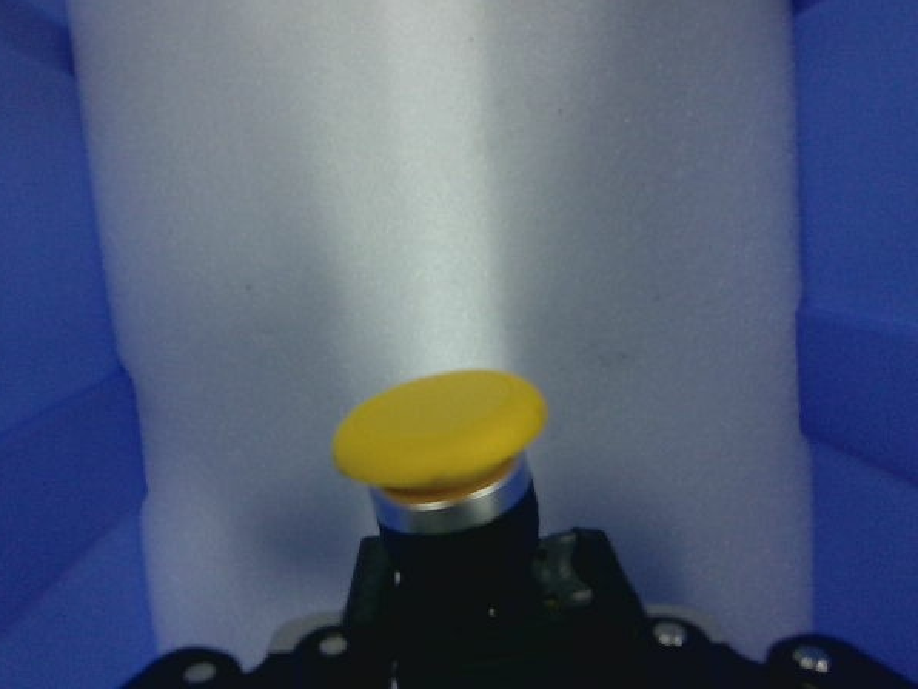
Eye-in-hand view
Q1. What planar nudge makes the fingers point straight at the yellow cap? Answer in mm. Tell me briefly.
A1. Shift 9 mm to the left and 38 mm up.

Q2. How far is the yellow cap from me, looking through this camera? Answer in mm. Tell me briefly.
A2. Roughly 138 mm from the viewpoint.

